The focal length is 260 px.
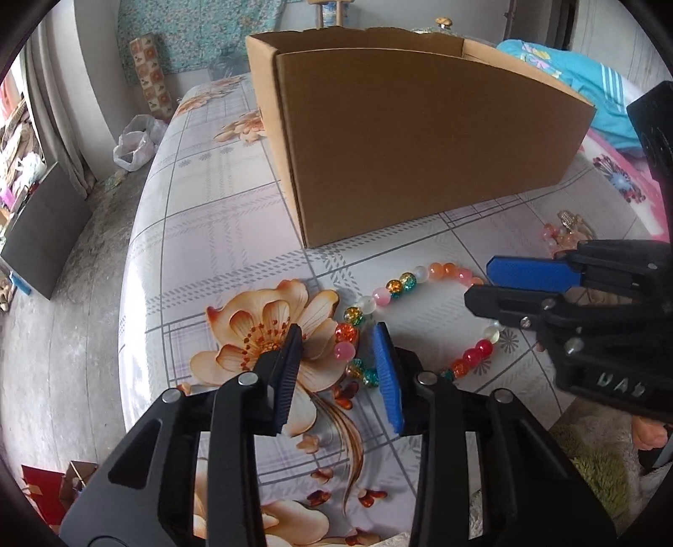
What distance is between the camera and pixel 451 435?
0.170 feet

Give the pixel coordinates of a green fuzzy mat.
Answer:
(589,463)

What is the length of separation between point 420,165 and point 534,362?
5.37 inches

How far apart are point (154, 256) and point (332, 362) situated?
0.488 ft

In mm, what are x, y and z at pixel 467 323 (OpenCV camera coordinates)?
(73, 32, 131)

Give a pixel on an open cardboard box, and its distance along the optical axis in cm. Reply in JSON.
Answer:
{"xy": [404, 139], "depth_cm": 11.5}

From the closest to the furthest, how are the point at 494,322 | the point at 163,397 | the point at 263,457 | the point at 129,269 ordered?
the point at 163,397
the point at 263,457
the point at 494,322
the point at 129,269

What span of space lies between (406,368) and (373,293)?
5.9 centimetres

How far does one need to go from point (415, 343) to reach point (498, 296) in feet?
0.161

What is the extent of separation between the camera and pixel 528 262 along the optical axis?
10.6 cm

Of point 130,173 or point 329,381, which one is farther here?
point 130,173

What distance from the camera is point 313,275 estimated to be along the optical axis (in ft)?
0.490

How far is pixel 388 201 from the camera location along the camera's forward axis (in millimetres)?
148

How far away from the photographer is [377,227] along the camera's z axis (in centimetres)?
16.4

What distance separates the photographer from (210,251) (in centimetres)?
15.8

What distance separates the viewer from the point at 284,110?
8.4cm

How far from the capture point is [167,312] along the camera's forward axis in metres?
0.133

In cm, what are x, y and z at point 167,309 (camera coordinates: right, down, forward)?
(-10.7, 2.6, 13.4)
